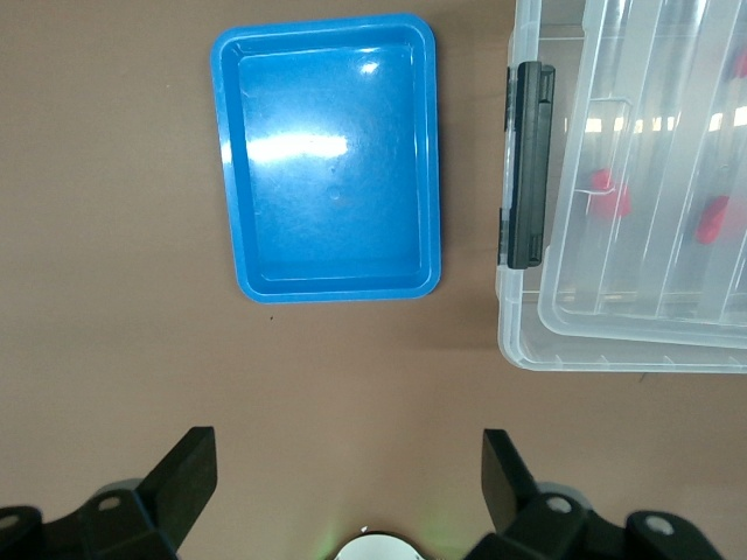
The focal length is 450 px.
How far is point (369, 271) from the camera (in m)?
0.604
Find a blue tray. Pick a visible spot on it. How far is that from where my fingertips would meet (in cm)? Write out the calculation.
Where the fingertips would meet: at (348, 455), depth: about 16.4 cm
Blue tray: at (325, 104), depth: about 55.9 cm
Ahead = object depth - fingertip depth = 55.9 - 16.4 = 39.5 cm
Right of the fingertips: about -5.4 cm
Down from the fingertips: about -28.6 cm
Distance = sqrt(ahead^2 + right^2 + down^2) = sqrt(39.5^2 + (-5.4)^2 + (-28.6)^2) = 49.1 cm
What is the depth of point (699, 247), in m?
0.571
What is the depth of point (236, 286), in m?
0.621
